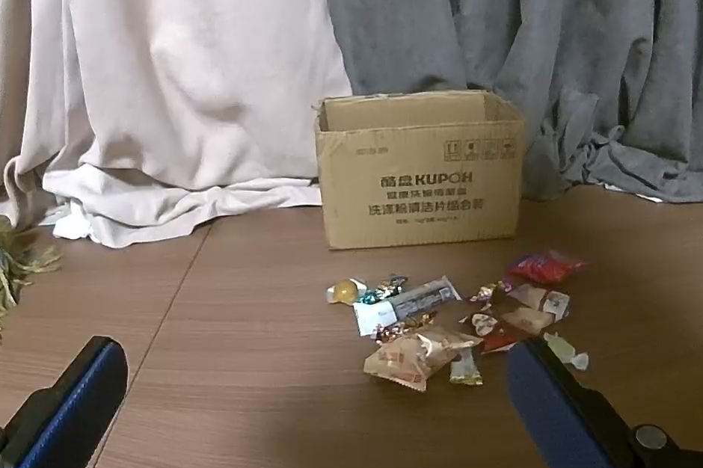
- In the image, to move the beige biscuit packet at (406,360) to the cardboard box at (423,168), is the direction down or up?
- up
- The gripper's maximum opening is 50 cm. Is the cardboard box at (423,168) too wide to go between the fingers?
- no
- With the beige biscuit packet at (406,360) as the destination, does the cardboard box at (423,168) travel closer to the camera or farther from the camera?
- closer
